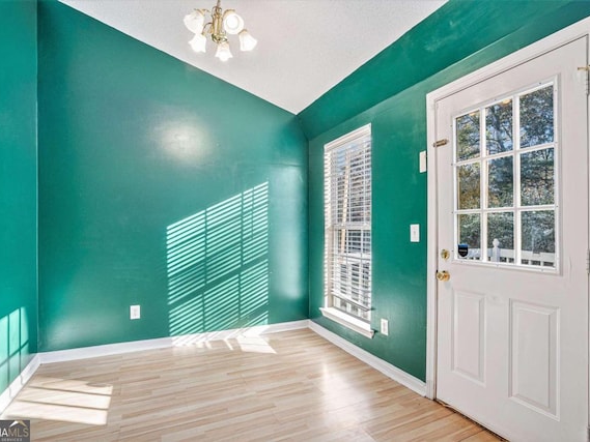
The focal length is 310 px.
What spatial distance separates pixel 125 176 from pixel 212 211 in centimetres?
85

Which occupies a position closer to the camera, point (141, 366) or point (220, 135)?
point (141, 366)

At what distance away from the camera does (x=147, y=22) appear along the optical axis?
2693 mm

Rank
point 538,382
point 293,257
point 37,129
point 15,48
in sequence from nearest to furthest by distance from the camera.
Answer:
point 538,382 < point 15,48 < point 37,129 < point 293,257

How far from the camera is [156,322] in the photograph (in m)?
3.03

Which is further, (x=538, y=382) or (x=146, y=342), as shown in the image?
(x=146, y=342)

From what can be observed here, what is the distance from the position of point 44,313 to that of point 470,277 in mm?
3365

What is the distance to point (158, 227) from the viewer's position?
304cm

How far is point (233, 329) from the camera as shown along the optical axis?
3.32 meters

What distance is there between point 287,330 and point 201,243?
1.39 m

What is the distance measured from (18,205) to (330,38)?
2613 mm

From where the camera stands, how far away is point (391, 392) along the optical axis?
2204mm

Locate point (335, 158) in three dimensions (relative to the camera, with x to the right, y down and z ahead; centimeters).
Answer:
(43, -67, 334)

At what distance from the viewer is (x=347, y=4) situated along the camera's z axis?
2001mm

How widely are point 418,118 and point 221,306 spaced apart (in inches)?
100

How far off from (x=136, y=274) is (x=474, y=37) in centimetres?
321

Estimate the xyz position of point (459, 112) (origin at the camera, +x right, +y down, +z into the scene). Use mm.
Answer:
(1030, -681, 1945)

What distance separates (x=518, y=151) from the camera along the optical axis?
5.35 ft

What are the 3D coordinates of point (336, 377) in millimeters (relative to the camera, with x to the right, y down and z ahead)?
(325, 1231, 2447)

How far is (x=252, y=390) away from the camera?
7.36 feet

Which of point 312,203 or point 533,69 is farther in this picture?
point 312,203

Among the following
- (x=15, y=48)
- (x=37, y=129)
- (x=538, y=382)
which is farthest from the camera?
(x=37, y=129)

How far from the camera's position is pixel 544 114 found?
153 cm
